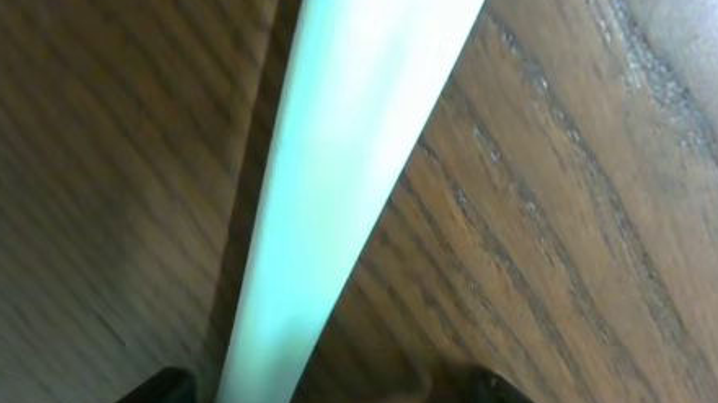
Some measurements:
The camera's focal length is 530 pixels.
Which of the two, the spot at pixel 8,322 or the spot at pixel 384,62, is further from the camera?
spot at pixel 8,322
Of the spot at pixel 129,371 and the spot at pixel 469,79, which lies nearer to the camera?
spot at pixel 469,79
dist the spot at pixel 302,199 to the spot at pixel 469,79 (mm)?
30
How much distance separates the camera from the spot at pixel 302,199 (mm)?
81
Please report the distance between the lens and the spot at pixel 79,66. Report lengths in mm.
81
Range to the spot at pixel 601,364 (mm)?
90
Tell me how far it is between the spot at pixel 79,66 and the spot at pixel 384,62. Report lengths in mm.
48
